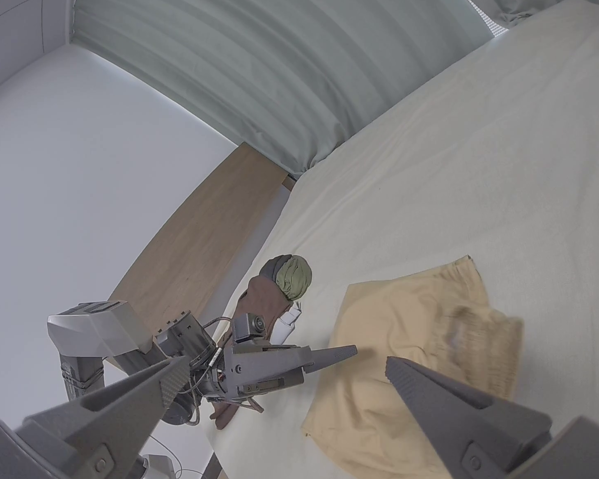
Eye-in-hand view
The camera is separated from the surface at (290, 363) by 14.1 centimeters.
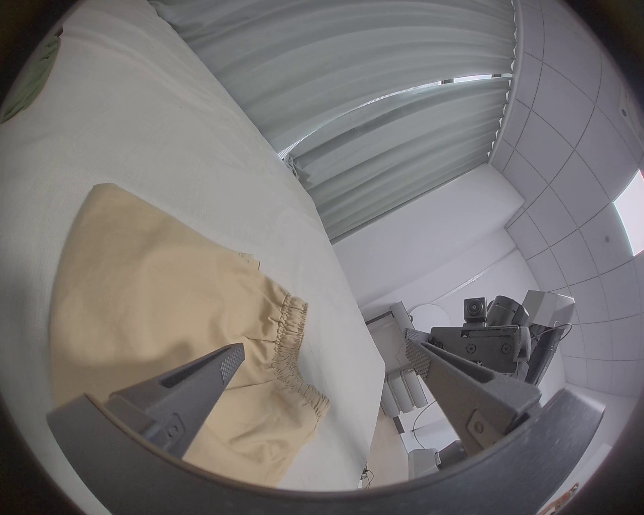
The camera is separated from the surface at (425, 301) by 220.4 centimeters.
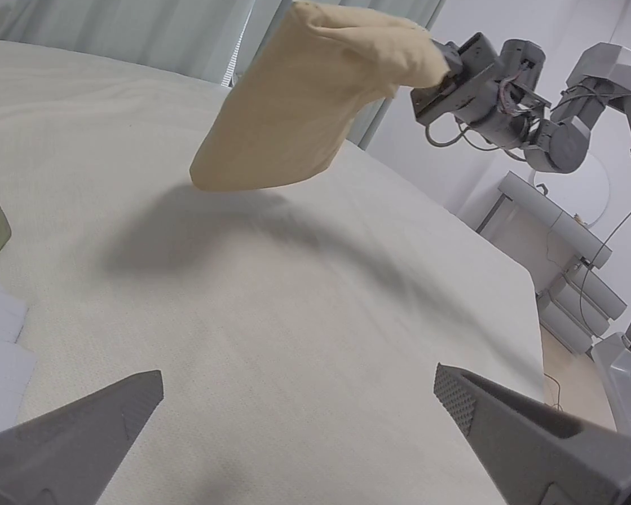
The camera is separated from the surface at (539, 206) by 192.3 centimeters.
